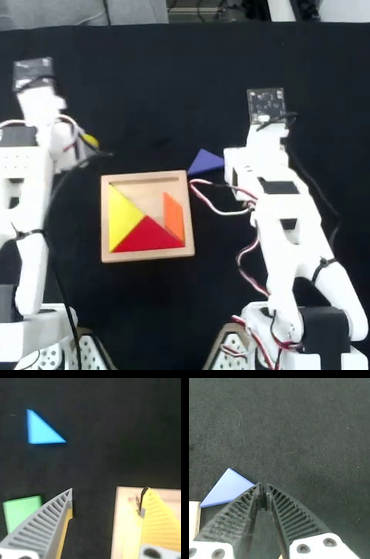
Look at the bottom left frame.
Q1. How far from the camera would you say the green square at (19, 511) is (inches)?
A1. About 6.9 inches

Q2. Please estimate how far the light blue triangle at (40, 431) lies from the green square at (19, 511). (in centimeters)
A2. About 7.9 centimeters

